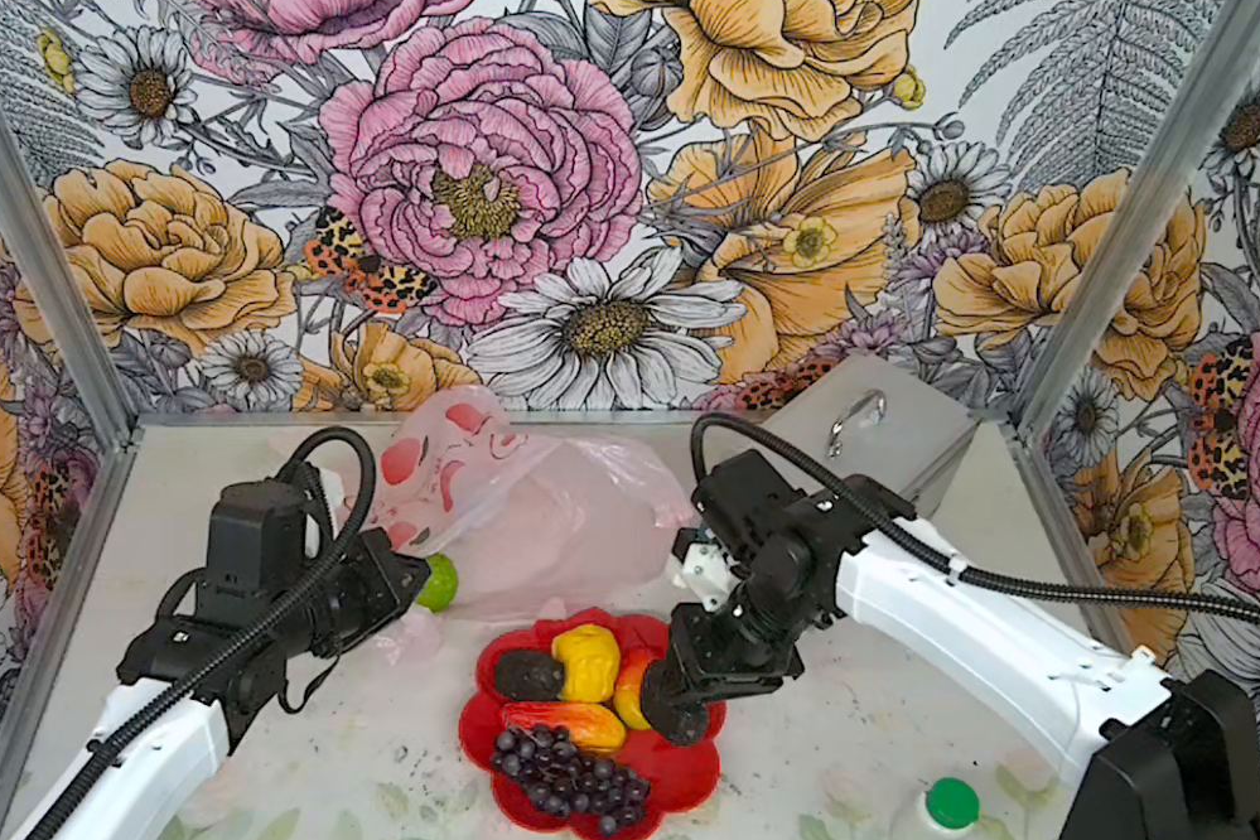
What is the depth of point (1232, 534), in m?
0.936
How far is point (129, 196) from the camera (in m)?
1.046
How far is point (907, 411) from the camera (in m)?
1.028
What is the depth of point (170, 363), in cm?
123.2
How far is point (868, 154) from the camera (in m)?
1.015
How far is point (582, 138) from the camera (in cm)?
99.8
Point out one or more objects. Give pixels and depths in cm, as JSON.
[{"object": "dark purple grapes", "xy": [558, 775], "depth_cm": 87.6}, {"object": "dark avocado", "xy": [526, 676], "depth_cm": 90.9}, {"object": "white bottle green cap", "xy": [936, 821], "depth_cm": 80.4}]
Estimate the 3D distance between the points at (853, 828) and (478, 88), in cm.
80.6
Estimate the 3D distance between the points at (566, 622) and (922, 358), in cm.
62.2
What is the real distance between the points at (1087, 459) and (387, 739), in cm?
90.6
